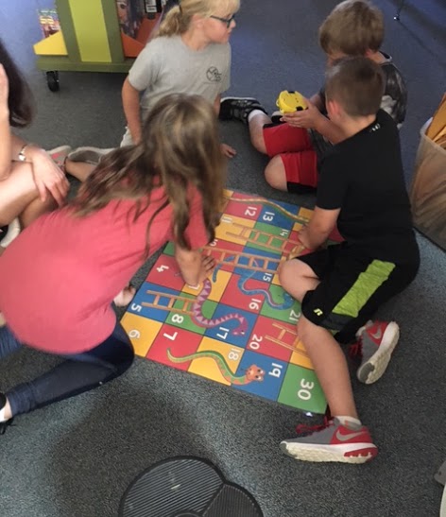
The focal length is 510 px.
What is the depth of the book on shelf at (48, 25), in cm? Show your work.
Endpoints: (41, 9), (47, 37)
True span ≈ 12.1 cm
Span in pixels = √((47 − 41)² + (37 − 9)²) = 29 px
Depth = focal length × true span / span in pixels = 510 × 12.1 / 29 = 212.8 cm
